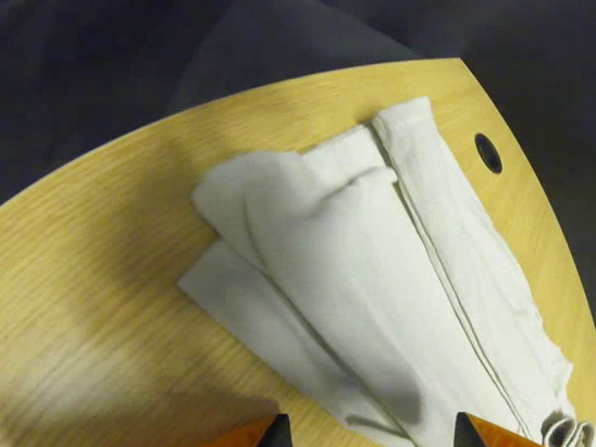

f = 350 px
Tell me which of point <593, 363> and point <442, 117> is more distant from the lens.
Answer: Point <593, 363>
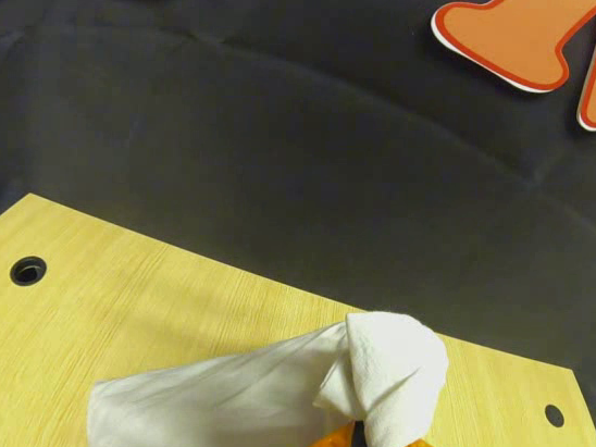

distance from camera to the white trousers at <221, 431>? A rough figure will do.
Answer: About 25 cm
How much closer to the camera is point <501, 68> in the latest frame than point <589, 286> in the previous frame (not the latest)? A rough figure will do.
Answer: 20 cm
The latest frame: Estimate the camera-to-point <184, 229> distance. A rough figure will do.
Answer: About 46 cm
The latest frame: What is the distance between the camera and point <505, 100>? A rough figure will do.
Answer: About 25 cm
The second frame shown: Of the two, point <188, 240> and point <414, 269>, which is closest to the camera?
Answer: Point <414, 269>
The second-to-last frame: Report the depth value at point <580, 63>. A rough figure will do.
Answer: About 29 cm
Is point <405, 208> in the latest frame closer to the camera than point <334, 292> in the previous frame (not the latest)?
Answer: No
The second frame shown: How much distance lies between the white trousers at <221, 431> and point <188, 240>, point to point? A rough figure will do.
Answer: About 30 cm
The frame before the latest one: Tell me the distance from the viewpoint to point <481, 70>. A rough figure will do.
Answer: About 42 cm
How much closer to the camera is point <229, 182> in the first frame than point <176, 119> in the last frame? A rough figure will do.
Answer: 19 cm
